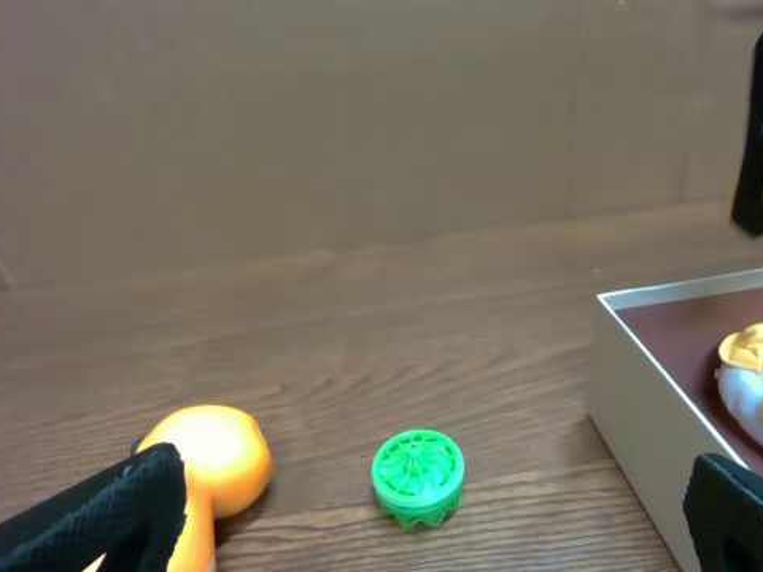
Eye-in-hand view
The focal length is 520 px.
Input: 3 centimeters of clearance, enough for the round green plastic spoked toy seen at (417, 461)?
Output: Nope.
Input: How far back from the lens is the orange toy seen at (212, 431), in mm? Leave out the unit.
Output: 275
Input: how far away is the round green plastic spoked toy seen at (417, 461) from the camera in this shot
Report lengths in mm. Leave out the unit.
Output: 287
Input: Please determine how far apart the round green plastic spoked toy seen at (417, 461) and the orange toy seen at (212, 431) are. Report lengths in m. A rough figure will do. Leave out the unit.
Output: 0.11
